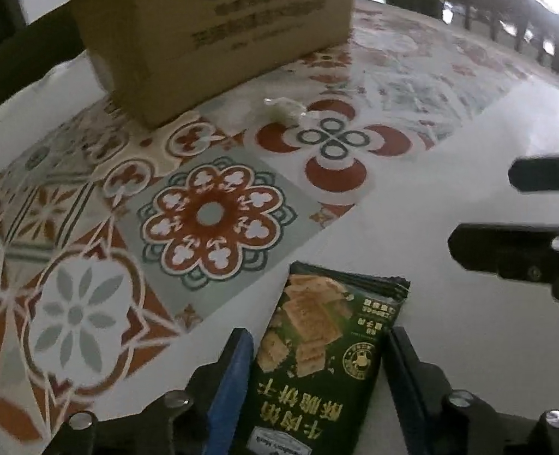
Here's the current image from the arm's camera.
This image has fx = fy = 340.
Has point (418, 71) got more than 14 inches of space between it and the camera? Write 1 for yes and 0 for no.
0
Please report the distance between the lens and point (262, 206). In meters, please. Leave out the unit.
0.174
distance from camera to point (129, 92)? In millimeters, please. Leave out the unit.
219
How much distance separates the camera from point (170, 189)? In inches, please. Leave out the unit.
7.6
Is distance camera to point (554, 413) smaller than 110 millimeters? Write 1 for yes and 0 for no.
1
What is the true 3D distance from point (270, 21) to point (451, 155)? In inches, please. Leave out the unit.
7.0
